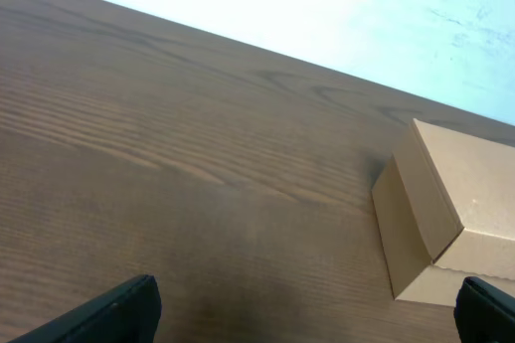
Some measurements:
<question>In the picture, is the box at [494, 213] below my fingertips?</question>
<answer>No.</answer>
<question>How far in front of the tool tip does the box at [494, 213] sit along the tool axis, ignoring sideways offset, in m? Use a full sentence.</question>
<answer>Ignoring sideways offset, the box at [494, 213] is ahead of the fingertips along the gripper's axis by 0.125 metres.</answer>
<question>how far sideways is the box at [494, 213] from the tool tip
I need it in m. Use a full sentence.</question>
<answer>The lateral move that lines the hand up with the box at [494, 213] is 0.136 metres right.</answer>
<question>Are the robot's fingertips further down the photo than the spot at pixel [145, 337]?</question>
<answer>No.</answer>
